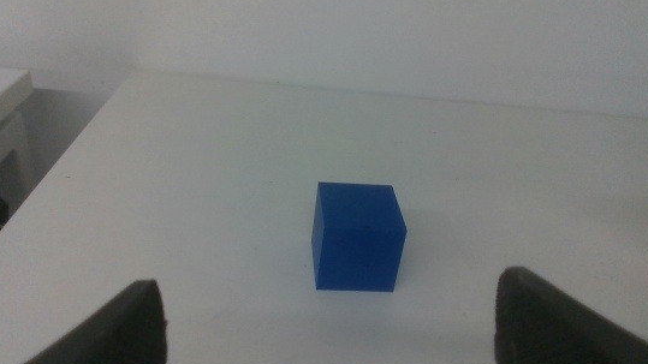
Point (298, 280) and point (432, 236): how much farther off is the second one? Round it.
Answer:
5 cm
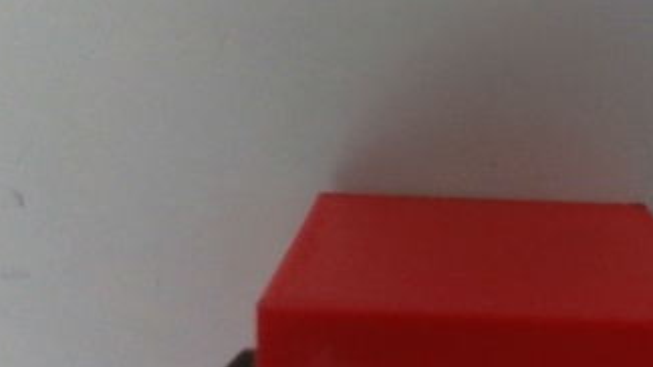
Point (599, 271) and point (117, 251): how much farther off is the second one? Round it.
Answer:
4 cm
